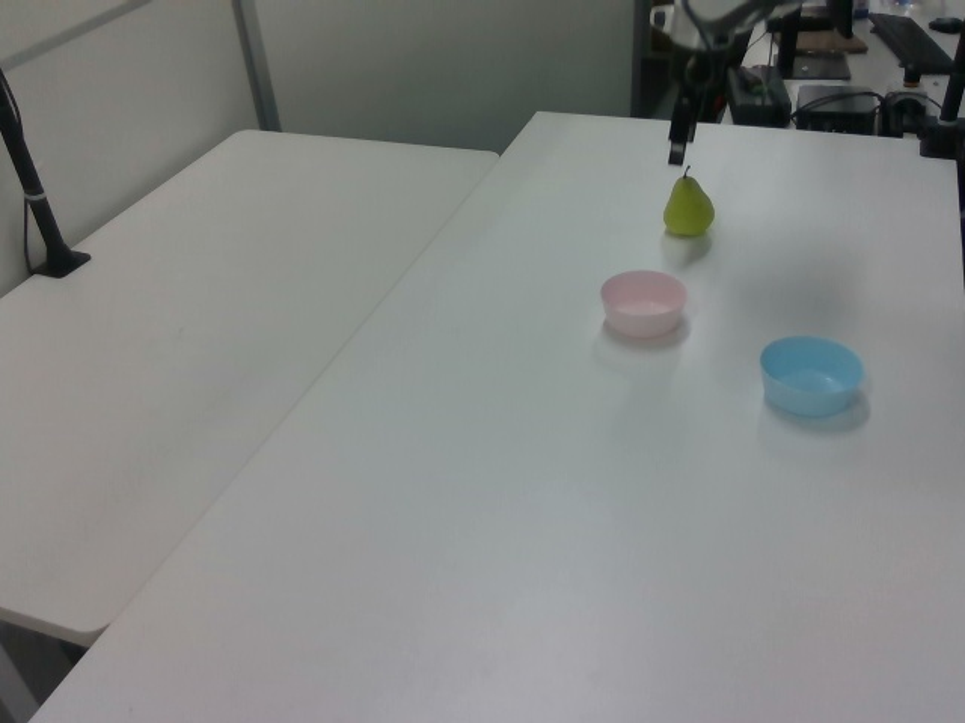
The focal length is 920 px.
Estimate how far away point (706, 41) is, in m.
1.24
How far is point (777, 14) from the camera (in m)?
1.15
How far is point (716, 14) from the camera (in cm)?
109.8
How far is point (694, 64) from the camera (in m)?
1.26
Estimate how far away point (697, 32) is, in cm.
123.1
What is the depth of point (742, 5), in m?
1.08
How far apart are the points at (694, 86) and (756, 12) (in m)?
0.20
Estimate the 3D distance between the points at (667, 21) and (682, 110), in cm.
12.5
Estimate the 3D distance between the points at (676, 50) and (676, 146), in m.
0.13
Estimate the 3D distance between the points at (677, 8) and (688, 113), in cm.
13.9
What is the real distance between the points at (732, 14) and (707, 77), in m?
0.18
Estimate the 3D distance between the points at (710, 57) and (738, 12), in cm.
17.1
